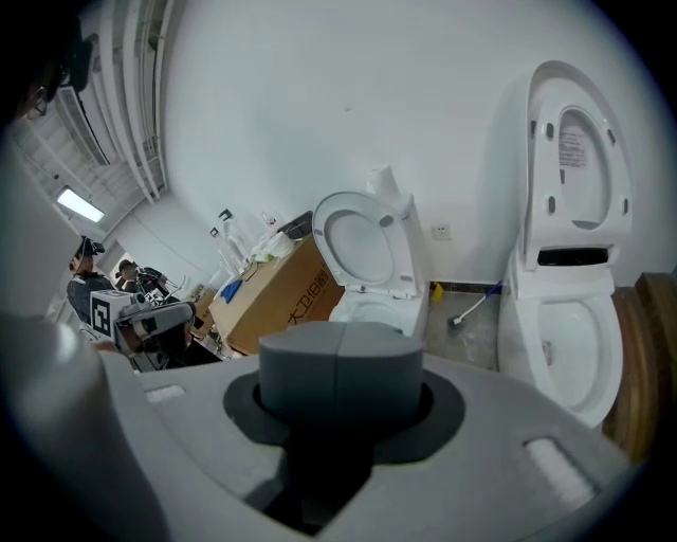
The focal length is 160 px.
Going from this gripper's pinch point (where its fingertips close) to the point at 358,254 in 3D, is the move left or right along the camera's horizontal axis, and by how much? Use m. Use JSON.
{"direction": "right", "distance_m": 0.070}

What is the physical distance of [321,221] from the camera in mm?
547

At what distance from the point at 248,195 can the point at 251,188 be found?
0.357 ft

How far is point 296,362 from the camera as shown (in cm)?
5.3

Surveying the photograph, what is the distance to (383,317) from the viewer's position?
70.6 centimetres

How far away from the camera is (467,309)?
0.761m

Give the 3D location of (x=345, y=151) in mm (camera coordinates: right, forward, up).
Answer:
(20, 598, 493)

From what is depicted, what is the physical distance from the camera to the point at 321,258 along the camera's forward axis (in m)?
0.920

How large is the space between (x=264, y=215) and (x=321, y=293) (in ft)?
2.286

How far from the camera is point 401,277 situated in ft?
1.654

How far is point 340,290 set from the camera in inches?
41.02

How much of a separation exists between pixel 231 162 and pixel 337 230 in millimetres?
1157

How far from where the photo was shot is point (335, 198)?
1.490 ft

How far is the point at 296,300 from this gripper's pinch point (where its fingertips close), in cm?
73.1

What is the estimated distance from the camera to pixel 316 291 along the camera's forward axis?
89.4 cm

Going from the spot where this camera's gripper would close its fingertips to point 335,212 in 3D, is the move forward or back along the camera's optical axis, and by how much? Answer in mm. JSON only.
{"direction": "forward", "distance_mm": 378}

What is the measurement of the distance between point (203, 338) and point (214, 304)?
173.7 cm

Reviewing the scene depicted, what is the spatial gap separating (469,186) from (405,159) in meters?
0.261

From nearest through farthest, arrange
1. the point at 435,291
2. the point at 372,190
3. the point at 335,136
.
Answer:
1. the point at 372,190
2. the point at 335,136
3. the point at 435,291

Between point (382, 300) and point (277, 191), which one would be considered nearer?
point (382, 300)

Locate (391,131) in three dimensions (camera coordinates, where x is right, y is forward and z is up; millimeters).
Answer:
(185, 461, 488)

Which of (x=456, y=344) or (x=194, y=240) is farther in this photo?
(x=194, y=240)

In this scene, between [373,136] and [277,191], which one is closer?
[373,136]

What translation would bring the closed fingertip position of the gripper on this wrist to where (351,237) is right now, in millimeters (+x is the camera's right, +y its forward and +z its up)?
(45, 430, 153)

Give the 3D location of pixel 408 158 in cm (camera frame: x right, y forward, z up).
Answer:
(25.6, 50.7, 40.9)

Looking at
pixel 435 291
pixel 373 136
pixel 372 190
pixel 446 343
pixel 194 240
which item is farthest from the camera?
pixel 194 240

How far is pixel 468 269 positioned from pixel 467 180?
0.472 meters
